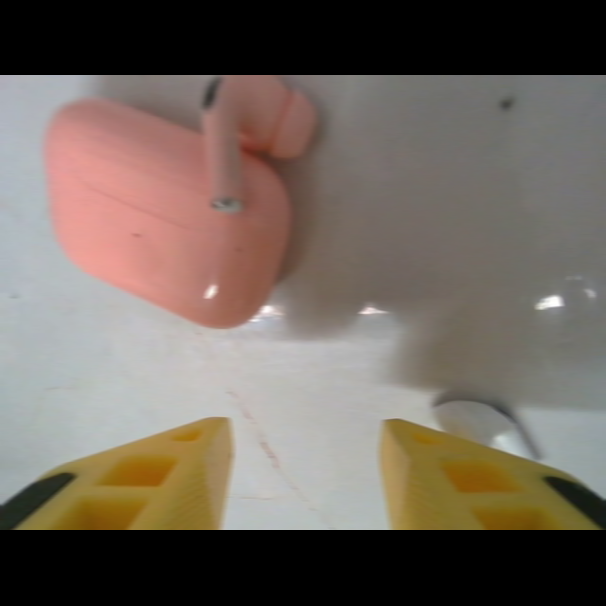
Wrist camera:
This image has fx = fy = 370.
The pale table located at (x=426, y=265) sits 8.7 centimeters from the camera.
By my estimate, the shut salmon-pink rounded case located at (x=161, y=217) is 7.8 centimeters from the camera.
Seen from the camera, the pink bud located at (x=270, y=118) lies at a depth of 7.1 centimeters.
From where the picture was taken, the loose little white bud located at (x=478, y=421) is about 10.1 centimeters away.
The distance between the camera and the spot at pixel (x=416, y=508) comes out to 6.6 centimeters.
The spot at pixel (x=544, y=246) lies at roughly 7.8 centimeters from the camera.
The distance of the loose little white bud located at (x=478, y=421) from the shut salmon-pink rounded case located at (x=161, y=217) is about 9.5 centimeters.
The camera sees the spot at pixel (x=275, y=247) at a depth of 8.0 centimeters.
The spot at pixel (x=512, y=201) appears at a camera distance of 7.6 centimeters.
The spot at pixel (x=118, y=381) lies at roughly 14.4 centimeters from the camera.
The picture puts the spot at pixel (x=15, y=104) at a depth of 10.1 centimeters.
